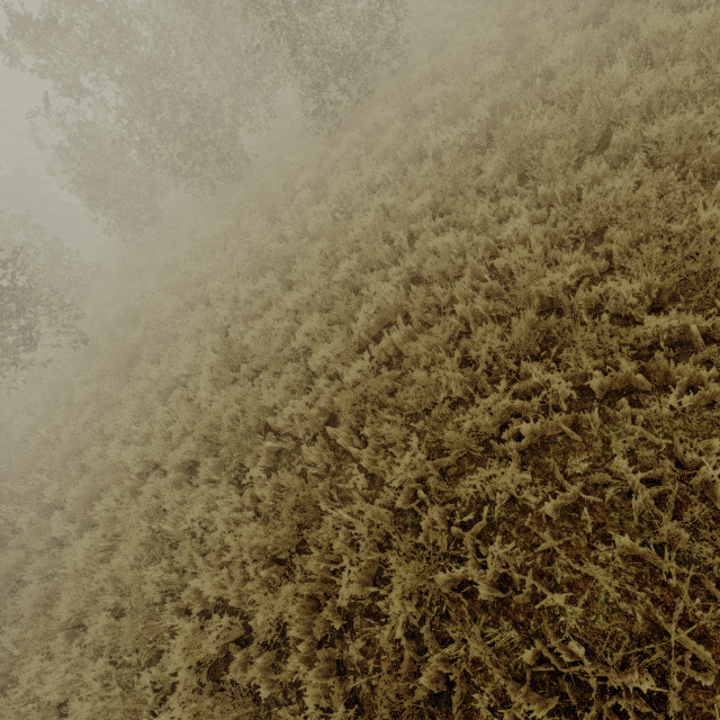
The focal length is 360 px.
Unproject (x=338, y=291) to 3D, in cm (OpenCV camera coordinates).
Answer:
(-38, -117, 616)

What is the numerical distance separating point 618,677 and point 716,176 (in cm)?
503

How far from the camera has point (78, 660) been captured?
4.84 meters

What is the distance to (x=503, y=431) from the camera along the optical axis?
383cm

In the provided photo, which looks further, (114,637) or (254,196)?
(254,196)

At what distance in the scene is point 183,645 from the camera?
387 centimetres

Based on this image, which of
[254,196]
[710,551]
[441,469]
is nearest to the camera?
[710,551]

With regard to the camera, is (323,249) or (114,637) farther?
(323,249)

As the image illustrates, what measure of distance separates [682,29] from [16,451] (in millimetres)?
17543

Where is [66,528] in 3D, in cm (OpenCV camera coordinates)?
(-554, 318, 681)

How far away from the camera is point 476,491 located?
367cm

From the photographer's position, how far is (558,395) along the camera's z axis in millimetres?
3553

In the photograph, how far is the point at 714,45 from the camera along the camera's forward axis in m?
4.60

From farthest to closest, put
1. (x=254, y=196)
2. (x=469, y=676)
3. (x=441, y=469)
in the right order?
(x=254, y=196) > (x=441, y=469) > (x=469, y=676)

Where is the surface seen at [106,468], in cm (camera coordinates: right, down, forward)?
(-486, 208, 689)

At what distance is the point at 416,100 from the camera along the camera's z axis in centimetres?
837

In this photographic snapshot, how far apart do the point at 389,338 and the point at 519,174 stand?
3455mm

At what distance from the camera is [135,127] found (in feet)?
34.8

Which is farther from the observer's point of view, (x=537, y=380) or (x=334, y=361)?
(x=334, y=361)

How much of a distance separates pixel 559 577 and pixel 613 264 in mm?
3359

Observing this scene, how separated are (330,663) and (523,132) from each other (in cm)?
719

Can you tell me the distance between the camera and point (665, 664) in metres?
2.46

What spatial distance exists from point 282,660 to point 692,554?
389 cm
